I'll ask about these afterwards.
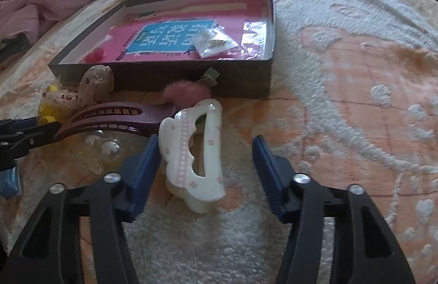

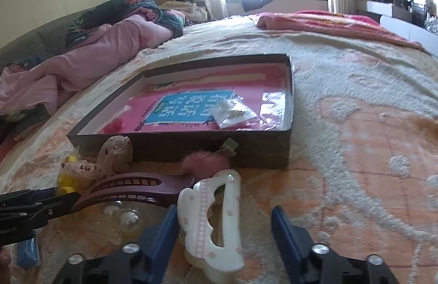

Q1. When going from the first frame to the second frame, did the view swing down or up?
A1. Up

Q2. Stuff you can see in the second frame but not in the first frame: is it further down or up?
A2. Up

